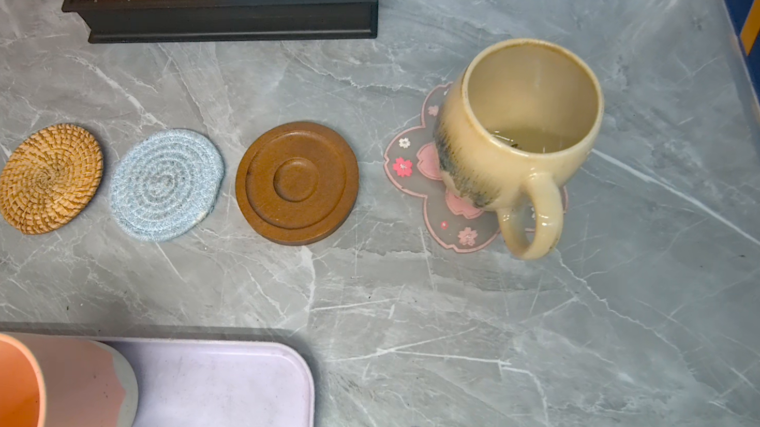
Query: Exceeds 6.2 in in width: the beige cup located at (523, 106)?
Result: No
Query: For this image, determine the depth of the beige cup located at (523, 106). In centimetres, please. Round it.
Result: 28 cm
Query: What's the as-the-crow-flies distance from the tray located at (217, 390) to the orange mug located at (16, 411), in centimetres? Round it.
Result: 14 cm
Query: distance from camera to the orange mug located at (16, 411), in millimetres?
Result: 247 mm
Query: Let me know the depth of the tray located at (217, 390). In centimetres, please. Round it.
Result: 27 cm
